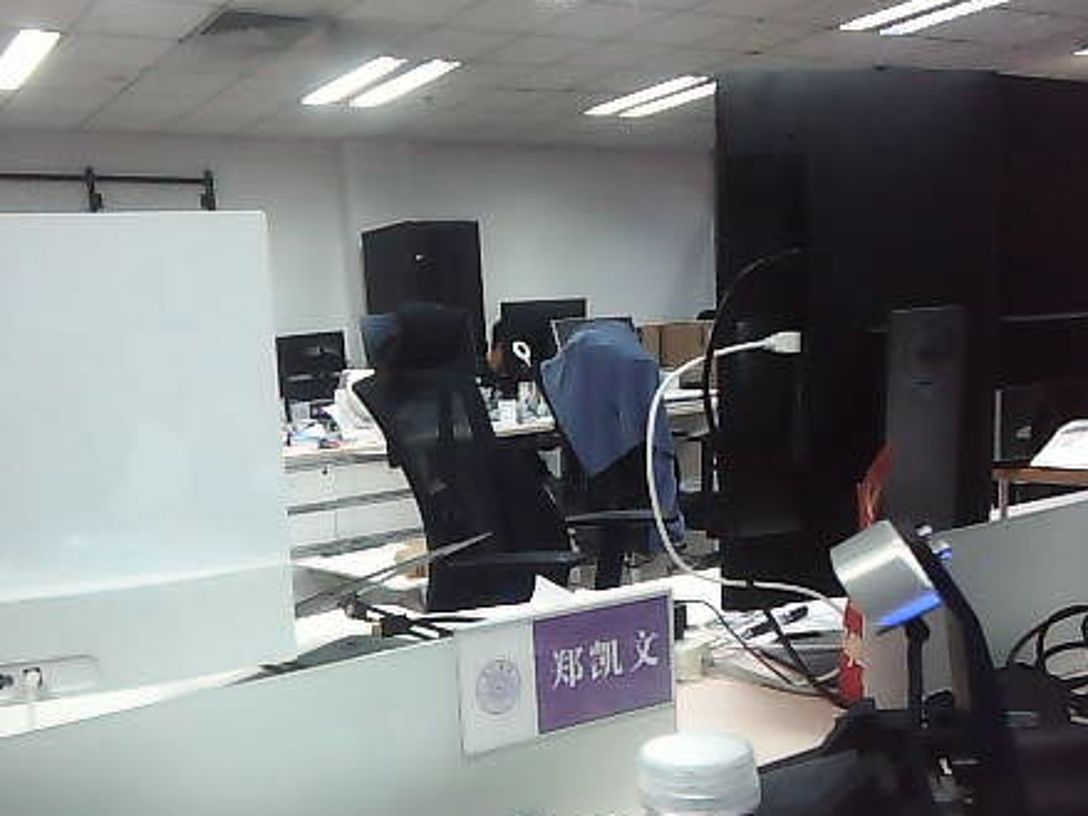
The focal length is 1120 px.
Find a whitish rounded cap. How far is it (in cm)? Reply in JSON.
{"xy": [697, 777], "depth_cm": 39.0}
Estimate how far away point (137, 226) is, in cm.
73.8
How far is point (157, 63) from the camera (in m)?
5.734
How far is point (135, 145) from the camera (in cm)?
653.7
